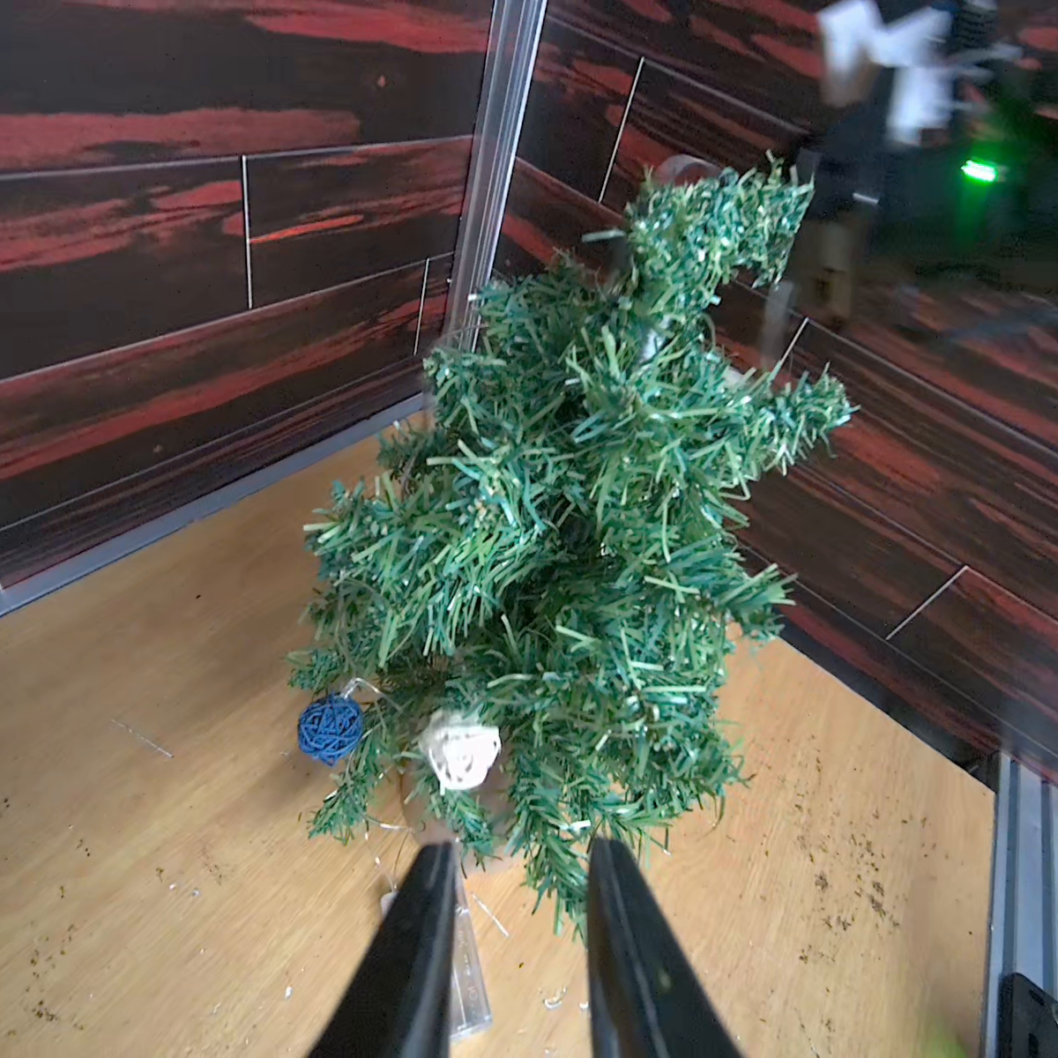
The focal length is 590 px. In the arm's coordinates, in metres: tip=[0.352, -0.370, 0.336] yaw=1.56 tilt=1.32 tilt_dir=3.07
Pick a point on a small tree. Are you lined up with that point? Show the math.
Small tree: at (571, 551)
Going straight down, the gripper lands: below the picture
Error right in the picture ≈ 0.037 m
Error up in the picture ≈ 0.130 m
Picture right, in the arm's axes = (cos(yaw), sin(yaw)) = (cos(1.56), sin(1.56)) = (0.011, 1.000)
Picture up, in the arm's axes = (-sin(yaw), cos(yaw)) = (-1.000, 0.011)
Move = error right × picture right + error up × picture up = 0.037 × (0.011, 1.000) + 0.130 × (-1.000, 0.011) = (-0.130, 0.038) m
Goal = tip + move = (0.352, -0.370) + (-0.130, 0.038) = (0.222, -0.332) m
Distance to move = √((-0.130)² + 0.038²) = 0.135 m
Lined up (within 0.02 m)? 0.135 ≥ 0.02, so no
